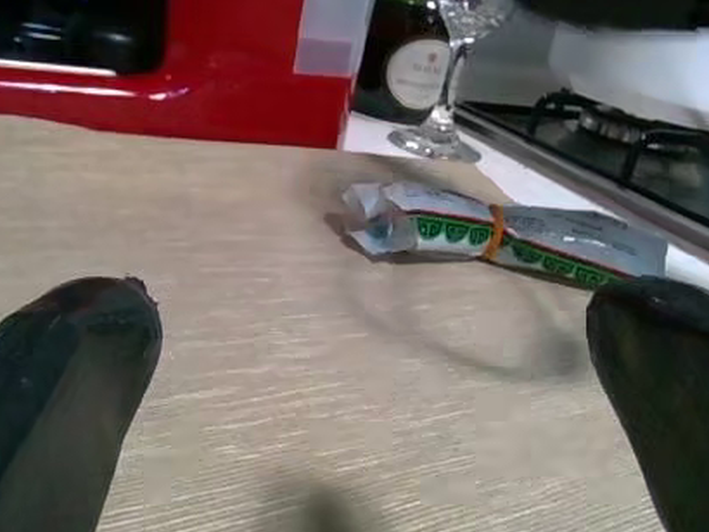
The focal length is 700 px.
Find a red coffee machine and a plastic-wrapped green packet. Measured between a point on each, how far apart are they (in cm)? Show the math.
Red coffee machine: pixel (215, 19), depth ≈ 33.6 cm
Plastic-wrapped green packet: pixel (588, 249), depth ≈ 29.4 cm
Offset across the image ≈ 19.7 cm
Depth offset = 33.6 - 29.4 = 4.2 cm
Distance = √(offset across the image² + depth offset²) = √(19.7² + 4.2²) = 20.1 cm
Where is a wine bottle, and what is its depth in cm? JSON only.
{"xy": [400, 80], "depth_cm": 52.4}
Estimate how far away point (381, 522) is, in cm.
15.5
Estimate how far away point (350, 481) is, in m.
0.17
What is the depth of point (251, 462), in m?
0.17
